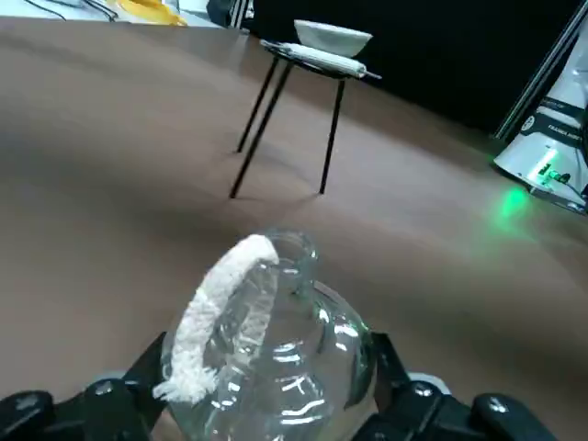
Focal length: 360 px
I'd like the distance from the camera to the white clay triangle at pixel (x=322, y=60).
Around 28.4 cm

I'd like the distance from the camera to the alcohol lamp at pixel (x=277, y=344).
Around 12.2 cm

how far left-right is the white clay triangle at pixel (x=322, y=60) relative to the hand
2.8 cm to the right

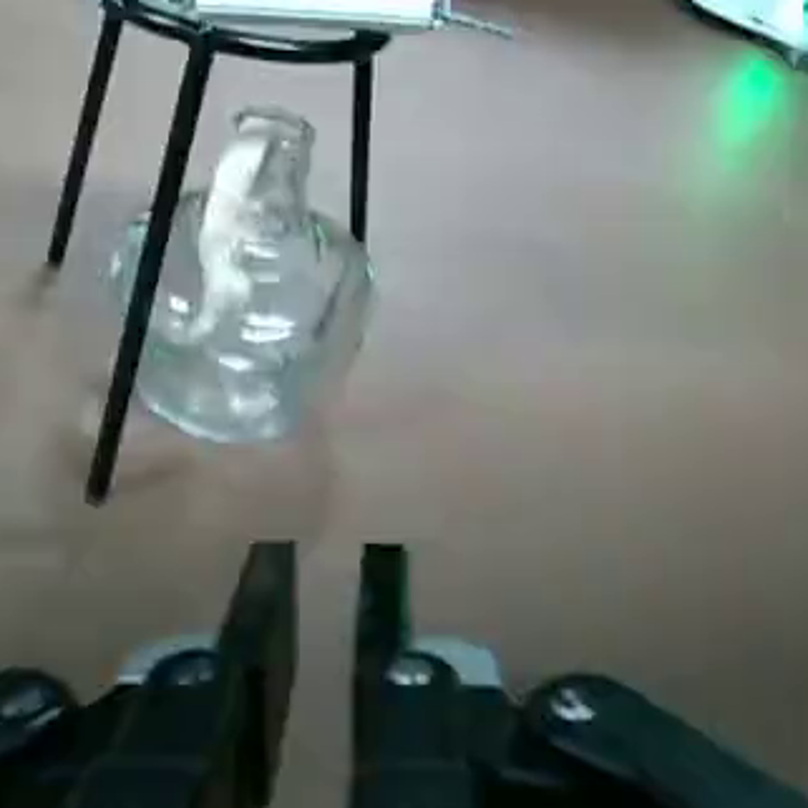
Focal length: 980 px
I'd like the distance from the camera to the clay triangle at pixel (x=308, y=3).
Around 22.5 cm

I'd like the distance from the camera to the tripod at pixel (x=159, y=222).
Around 23.3 cm

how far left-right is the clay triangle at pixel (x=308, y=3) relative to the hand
1.1 cm to the left

